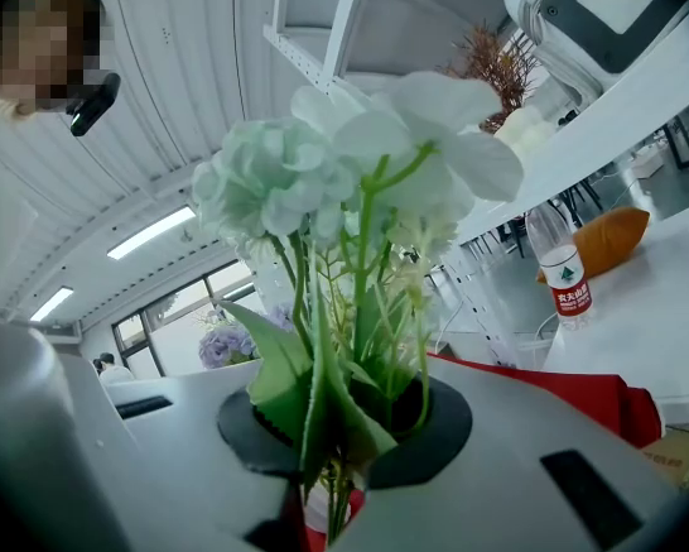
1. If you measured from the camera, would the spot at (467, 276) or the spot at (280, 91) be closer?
the spot at (467, 276)
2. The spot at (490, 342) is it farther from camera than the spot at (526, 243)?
no
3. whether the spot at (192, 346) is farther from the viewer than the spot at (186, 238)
yes
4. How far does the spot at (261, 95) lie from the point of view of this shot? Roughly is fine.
4 feet
